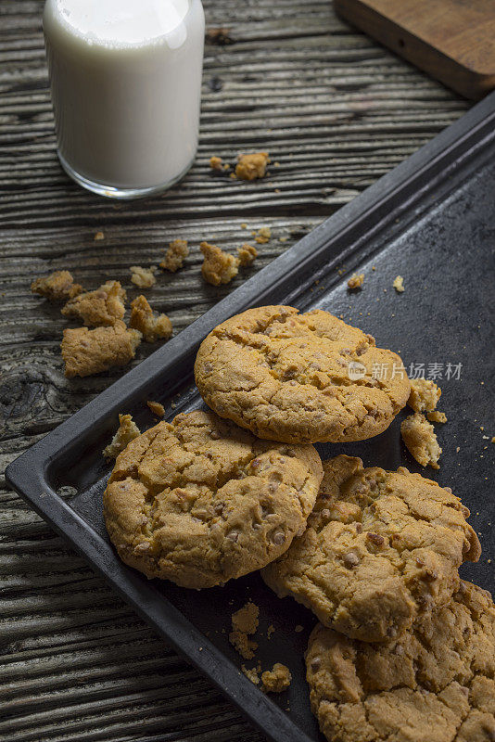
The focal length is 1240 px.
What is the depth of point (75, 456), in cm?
56.8
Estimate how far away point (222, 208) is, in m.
0.676
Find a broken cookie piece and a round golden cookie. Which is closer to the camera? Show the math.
Broken cookie piece: at (97, 349), depth ~ 60.3 cm
Round golden cookie: at (376, 550), depth ~ 51.5 cm
Compare the depths: 51.5 < 60.3
Closer to the camera: round golden cookie
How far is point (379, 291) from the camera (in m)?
0.624
